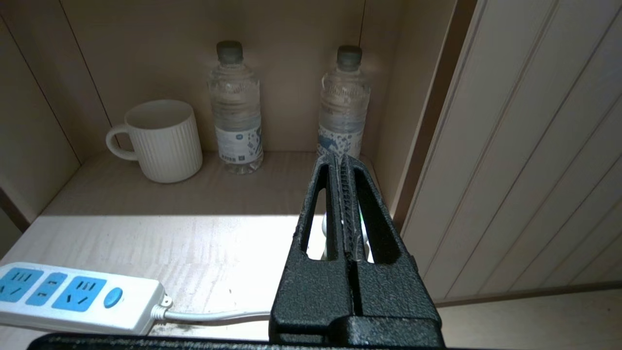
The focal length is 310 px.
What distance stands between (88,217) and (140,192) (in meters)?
0.07

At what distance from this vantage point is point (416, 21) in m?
0.32

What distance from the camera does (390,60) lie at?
403mm

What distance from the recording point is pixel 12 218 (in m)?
0.38

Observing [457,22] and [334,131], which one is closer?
[457,22]

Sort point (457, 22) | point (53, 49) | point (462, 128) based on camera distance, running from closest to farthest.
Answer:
point (457, 22), point (462, 128), point (53, 49)

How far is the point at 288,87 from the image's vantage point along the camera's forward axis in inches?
18.30

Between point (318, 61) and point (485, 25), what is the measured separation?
0.760 ft

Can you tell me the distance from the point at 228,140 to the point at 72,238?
223mm

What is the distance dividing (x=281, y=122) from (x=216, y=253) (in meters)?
0.23

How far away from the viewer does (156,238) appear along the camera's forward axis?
0.38 metres

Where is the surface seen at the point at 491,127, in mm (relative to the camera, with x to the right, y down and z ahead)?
(193, -53, 335)

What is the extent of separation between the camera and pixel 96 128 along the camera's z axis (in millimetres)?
482

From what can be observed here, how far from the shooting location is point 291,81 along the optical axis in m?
0.46

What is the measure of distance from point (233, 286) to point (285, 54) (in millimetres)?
308

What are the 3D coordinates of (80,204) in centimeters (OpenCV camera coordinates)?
(-31.3, 3.9, 41.6)

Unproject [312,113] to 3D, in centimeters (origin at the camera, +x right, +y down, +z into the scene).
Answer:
(0.0, -9.8, 49.3)

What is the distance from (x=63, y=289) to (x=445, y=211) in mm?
443

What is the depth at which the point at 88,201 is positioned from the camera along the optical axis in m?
0.42

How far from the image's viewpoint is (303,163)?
0.51 metres

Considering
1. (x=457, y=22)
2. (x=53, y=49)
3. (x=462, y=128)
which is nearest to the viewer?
(x=457, y=22)

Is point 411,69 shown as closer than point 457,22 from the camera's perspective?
No
